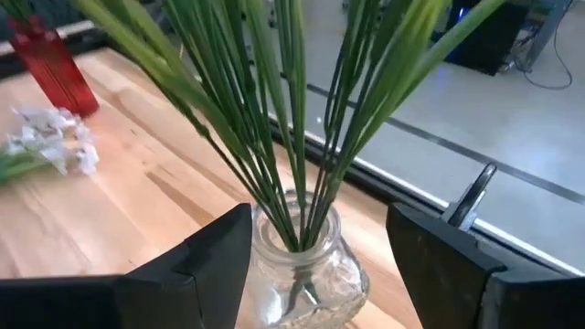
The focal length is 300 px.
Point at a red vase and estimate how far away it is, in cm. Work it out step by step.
Pixel: (37, 44)
Opposite edges: (34, 78), (69, 55)
Size in the image = sqrt((69 - 34)**2 + (78 - 55)**2) = 42 px
Physical size ~ 5.3 cm
Depth = focal length * physical size / size in the image = 300 * 5.3 / 42 = 37.9 cm
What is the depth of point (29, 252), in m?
0.276
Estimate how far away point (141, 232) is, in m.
0.291
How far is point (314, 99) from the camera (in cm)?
208.8
